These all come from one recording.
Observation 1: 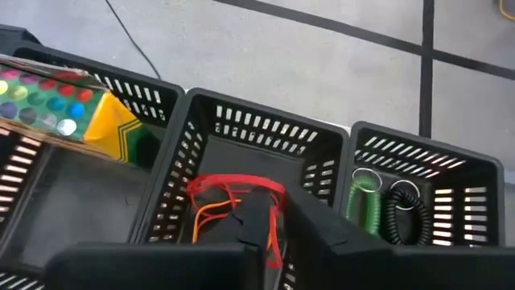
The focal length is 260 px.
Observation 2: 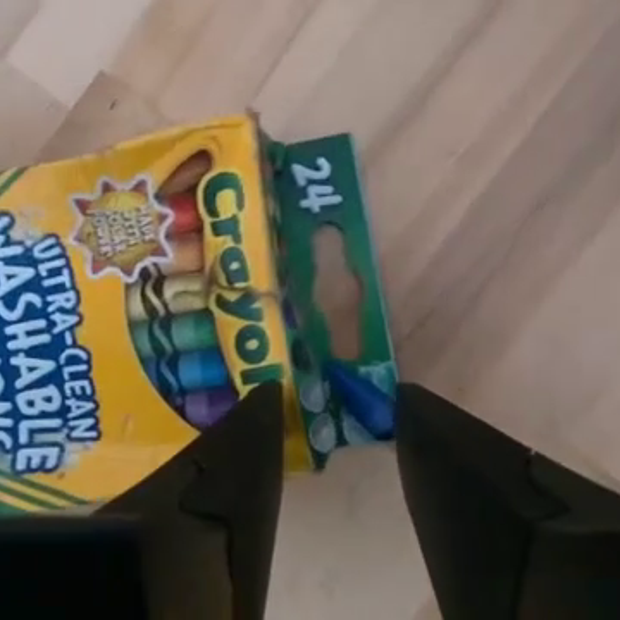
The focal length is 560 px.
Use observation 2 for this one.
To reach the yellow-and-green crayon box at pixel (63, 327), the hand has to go left.
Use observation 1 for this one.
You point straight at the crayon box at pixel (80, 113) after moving 8.7 cm to the left and 3.0 cm up.
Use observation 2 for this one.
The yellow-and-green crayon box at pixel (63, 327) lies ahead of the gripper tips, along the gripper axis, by 0.7 cm.
